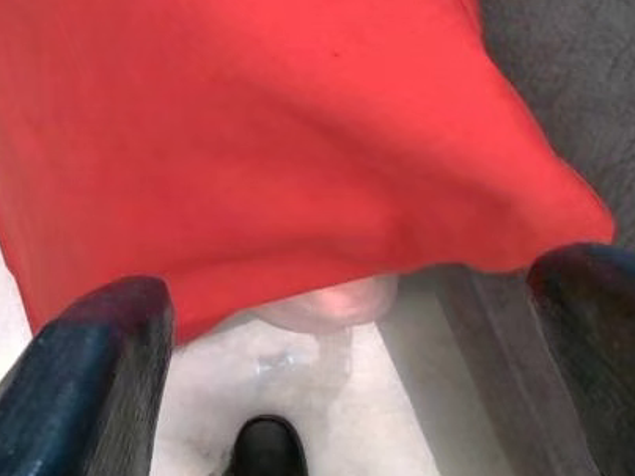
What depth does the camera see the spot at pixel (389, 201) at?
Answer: Around 19.7 centimetres
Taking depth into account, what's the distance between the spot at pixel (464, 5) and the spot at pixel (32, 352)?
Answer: Around 16.1 centimetres
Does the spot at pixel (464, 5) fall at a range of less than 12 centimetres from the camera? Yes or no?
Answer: No
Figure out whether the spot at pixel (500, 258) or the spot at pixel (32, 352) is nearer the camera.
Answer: The spot at pixel (32, 352)
